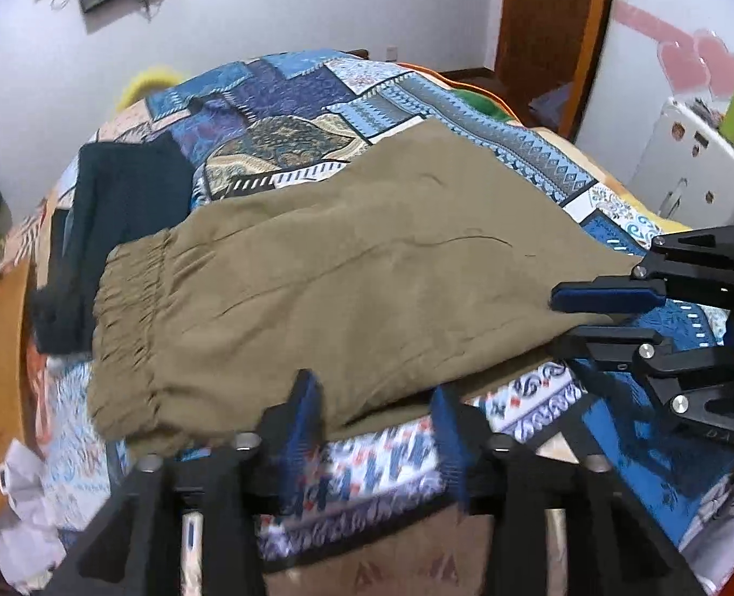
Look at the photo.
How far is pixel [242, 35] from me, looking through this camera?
1.032 m
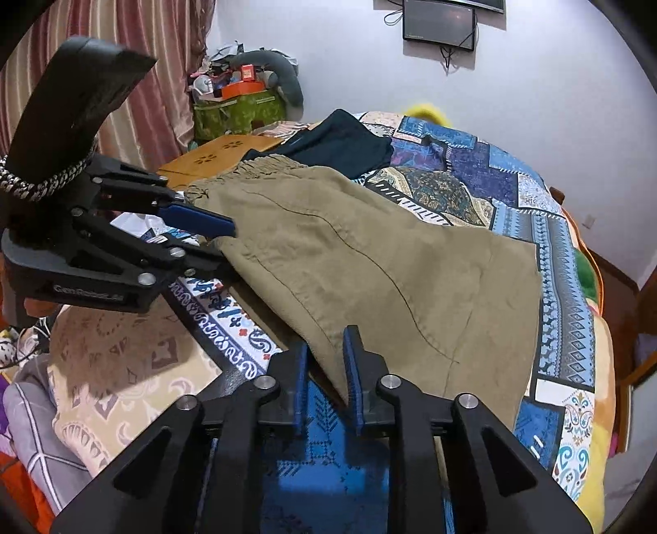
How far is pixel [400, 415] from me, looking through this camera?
0.063 m
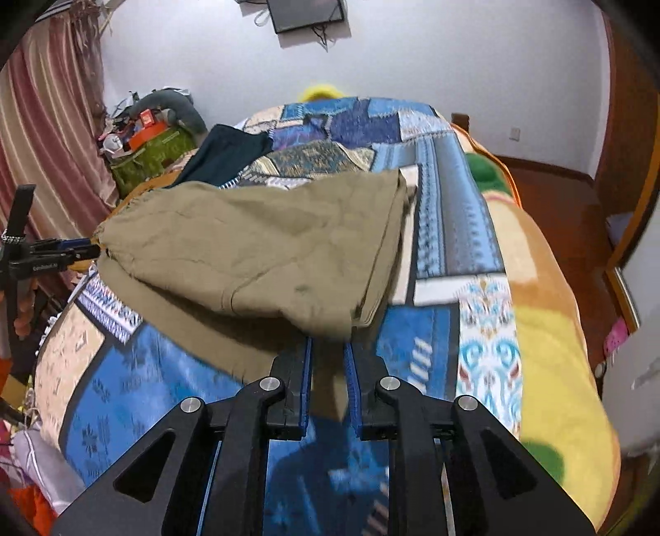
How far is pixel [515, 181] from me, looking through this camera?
1.230 m
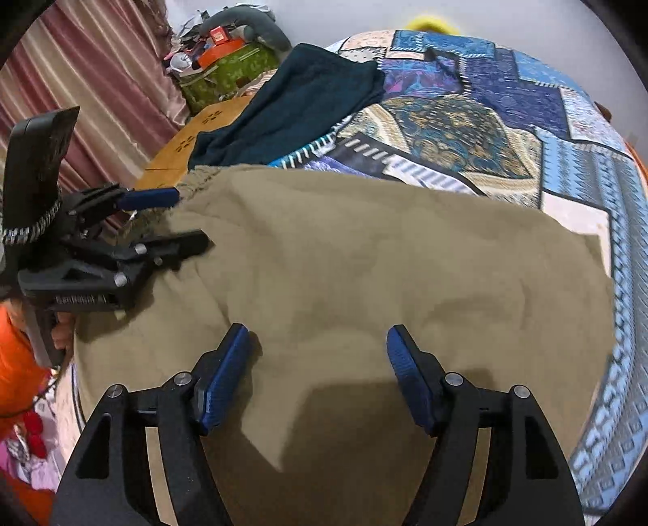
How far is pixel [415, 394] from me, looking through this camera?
0.076 m
